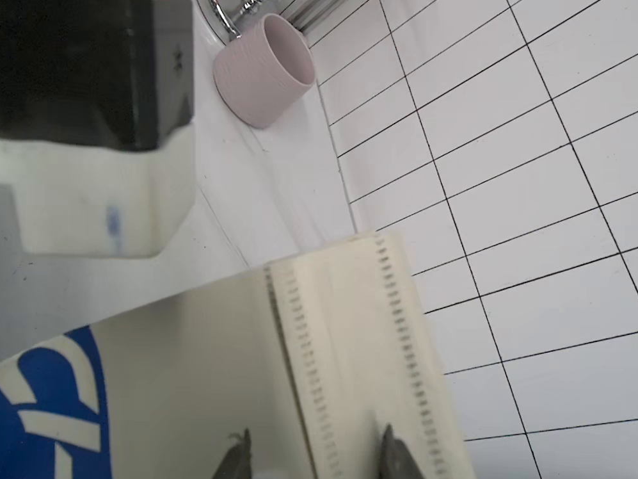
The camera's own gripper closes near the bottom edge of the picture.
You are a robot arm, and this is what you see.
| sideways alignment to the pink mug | Left 2.5 in. |
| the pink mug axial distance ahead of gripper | 17.0 in. |
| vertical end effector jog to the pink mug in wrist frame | Up 0.7 in. |
